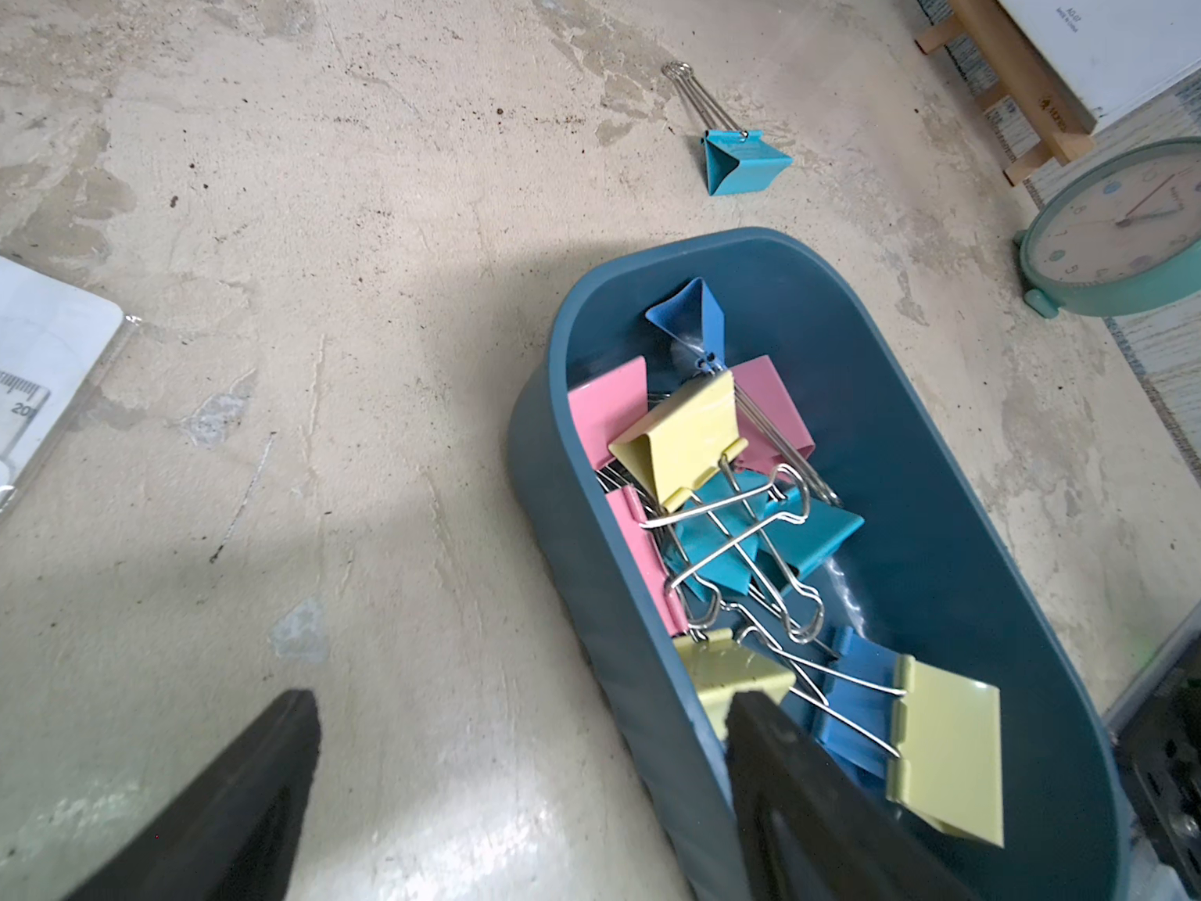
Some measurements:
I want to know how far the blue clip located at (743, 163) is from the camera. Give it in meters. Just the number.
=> 0.299
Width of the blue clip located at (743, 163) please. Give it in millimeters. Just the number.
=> 36
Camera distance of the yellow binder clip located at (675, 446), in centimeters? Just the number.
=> 18.9
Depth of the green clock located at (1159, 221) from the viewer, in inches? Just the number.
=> 15.0
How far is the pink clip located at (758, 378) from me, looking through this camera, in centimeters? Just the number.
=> 23.1
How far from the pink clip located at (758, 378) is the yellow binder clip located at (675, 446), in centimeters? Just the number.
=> 6.9
